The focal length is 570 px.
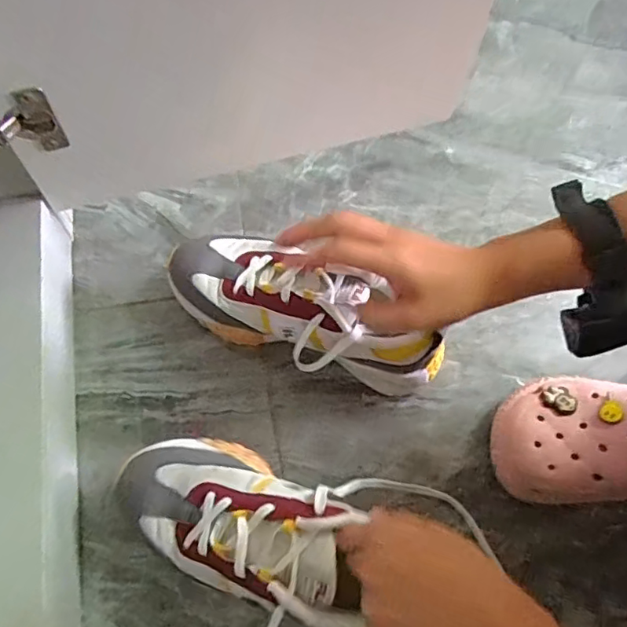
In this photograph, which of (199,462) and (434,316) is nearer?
(434,316)

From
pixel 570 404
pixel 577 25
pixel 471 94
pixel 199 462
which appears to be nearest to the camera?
pixel 199 462

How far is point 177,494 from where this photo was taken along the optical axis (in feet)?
1.380

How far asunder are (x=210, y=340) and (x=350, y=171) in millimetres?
245

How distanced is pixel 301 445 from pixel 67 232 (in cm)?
31.3

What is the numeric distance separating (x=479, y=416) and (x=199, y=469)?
0.847ft

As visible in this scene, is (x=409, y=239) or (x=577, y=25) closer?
(x=409, y=239)

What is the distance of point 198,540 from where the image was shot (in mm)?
407

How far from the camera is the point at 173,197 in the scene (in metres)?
0.602

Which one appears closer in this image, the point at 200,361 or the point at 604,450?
the point at 604,450

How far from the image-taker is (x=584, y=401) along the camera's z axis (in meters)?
0.484

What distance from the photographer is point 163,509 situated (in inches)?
16.46

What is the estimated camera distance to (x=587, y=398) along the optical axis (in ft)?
1.602

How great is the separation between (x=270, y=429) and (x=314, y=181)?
27.4cm

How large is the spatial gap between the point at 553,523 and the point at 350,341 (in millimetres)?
240

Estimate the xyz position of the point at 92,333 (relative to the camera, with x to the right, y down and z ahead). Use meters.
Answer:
(-0.210, 0.019, 0.539)

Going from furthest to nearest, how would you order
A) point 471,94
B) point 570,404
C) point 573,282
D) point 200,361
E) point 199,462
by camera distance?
point 471,94 → point 200,361 → point 570,404 → point 199,462 → point 573,282

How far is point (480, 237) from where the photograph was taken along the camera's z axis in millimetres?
600

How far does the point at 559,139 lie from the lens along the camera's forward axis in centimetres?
66.3

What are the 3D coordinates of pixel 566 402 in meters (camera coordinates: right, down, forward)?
(0.215, 0.076, 0.483)

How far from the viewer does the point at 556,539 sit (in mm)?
488

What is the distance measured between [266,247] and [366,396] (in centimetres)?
16.5

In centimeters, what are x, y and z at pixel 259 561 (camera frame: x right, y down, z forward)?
(-3.7, 17.0, 39.0)
